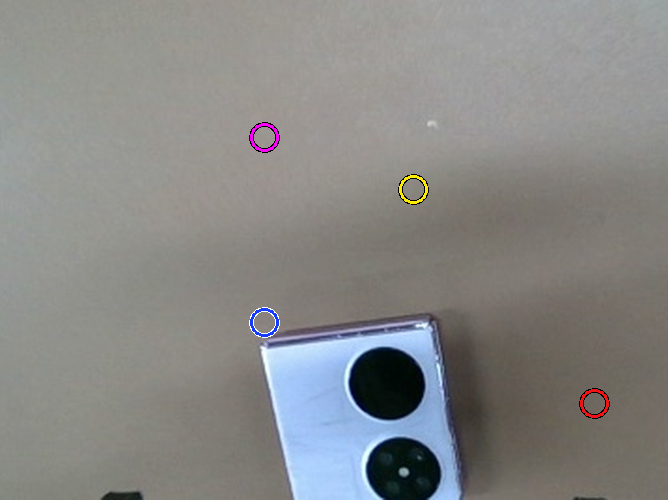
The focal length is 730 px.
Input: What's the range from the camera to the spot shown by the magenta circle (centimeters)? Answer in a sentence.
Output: It's 30.4cm away.
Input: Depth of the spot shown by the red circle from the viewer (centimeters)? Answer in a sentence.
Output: That's 29.5cm.
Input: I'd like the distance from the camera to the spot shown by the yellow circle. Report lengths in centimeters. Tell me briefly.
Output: 29.5cm.
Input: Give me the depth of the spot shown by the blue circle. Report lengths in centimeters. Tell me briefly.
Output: Roughly 32.2cm from the viewpoint.
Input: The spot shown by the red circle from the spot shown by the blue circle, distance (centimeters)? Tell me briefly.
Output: ~14.6cm
